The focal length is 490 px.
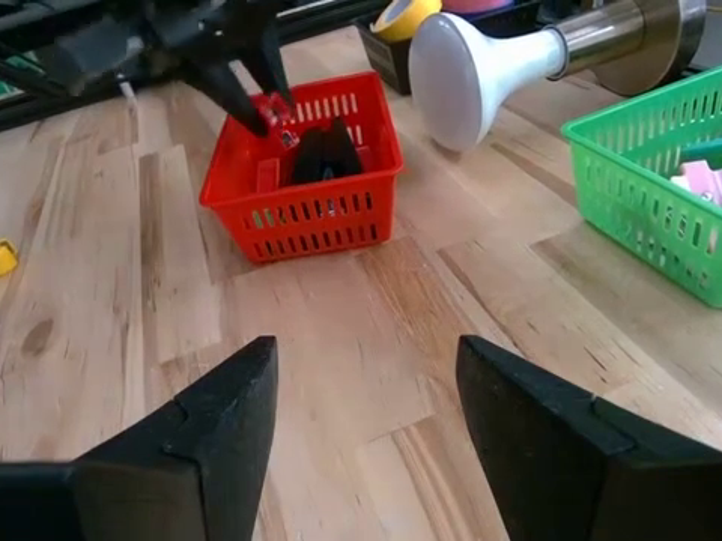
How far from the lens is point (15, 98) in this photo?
0.644 metres

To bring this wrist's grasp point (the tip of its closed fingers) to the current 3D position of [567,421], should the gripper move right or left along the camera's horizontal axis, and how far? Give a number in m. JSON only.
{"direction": "right", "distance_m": 0.026}

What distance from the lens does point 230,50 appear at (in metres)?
0.288

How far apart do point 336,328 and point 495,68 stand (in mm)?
202

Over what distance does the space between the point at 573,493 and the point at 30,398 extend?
280 mm

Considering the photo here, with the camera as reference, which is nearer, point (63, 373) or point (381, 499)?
point (381, 499)

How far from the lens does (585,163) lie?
0.266 metres

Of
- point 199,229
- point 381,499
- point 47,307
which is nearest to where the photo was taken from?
point 381,499

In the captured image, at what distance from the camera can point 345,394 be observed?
0.753 feet

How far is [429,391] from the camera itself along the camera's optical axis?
0.224m

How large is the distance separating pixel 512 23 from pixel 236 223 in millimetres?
335

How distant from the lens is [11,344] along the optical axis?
0.943 ft

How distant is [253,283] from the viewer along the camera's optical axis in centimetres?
29.9

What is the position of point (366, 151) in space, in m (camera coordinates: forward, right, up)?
(0.371, 0.003, 0.090)

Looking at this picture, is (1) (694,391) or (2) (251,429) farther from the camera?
(1) (694,391)

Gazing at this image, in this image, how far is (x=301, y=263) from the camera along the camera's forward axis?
1.011 ft

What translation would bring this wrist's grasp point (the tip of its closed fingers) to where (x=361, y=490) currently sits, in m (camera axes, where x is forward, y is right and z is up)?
(0.085, -0.003, -0.069)

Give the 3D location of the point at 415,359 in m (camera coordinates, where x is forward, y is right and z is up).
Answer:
(0.239, 0.026, -0.043)

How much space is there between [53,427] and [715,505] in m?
0.272

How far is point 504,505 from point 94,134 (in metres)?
0.599

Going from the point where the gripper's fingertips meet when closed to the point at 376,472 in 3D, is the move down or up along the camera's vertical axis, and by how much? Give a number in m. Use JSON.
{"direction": "down", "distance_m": 0.064}

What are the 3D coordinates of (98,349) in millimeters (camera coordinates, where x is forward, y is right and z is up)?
(272, -153, -46)

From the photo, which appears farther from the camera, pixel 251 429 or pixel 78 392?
pixel 78 392

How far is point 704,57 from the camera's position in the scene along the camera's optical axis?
0.426m

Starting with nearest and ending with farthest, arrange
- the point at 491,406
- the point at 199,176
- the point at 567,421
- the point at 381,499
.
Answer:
the point at 567,421 → the point at 491,406 → the point at 381,499 → the point at 199,176

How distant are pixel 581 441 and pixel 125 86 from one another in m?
0.709

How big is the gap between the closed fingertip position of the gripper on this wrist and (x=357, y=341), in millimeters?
145
